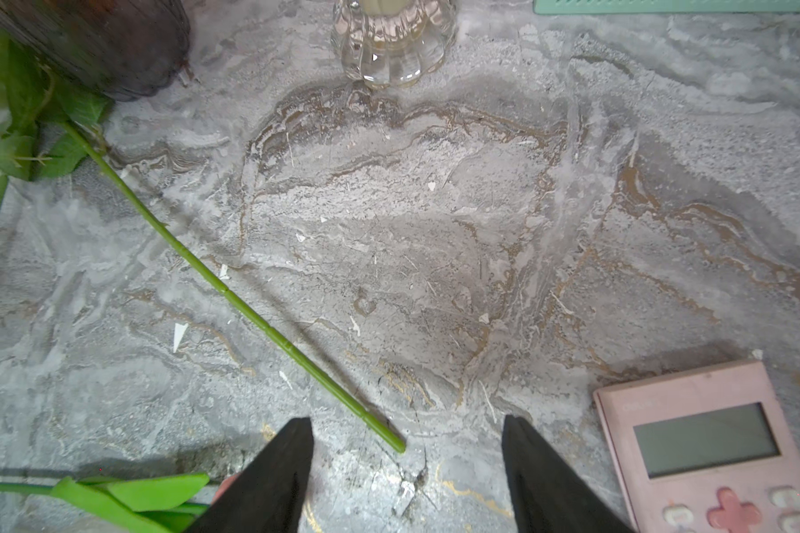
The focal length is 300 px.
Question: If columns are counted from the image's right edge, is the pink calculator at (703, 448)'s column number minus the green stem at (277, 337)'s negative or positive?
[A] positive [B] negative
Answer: [B] negative

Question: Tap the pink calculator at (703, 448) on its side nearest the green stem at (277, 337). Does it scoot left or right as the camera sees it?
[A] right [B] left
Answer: [A] right

